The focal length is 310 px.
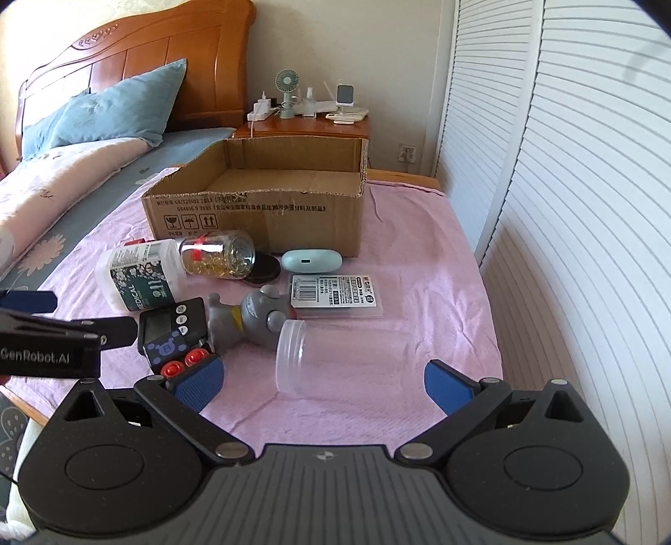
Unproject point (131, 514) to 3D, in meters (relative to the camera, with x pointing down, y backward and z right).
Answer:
(0.037, -0.033, -0.032)

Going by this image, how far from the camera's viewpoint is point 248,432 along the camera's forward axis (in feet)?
0.642

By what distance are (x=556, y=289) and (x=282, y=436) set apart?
449 millimetres

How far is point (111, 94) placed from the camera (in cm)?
84.7

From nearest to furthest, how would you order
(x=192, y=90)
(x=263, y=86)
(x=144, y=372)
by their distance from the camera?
(x=144, y=372) → (x=192, y=90) → (x=263, y=86)

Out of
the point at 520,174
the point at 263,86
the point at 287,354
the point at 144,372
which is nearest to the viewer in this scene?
the point at 287,354

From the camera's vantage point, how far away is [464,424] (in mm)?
64

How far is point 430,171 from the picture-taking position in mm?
1324

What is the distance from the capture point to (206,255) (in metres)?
0.270

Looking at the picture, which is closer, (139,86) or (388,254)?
(388,254)

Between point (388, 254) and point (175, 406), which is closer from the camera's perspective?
point (175, 406)

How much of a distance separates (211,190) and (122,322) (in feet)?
1.136

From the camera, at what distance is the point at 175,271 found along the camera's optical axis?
0.261 m

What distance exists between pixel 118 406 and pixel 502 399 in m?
0.109

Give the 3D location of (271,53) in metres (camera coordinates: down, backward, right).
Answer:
(-0.991, -1.030, -0.232)

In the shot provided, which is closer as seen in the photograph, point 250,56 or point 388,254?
point 388,254

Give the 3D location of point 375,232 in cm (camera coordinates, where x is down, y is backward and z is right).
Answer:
(-6.9, -37.9, 6.2)

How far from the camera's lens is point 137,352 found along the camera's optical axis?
239 mm

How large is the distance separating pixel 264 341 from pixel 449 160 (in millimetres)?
1138

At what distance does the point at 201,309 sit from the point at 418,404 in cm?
20.2

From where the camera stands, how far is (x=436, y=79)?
103.9cm

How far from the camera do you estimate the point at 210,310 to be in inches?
9.12

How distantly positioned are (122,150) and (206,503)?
1.088 metres
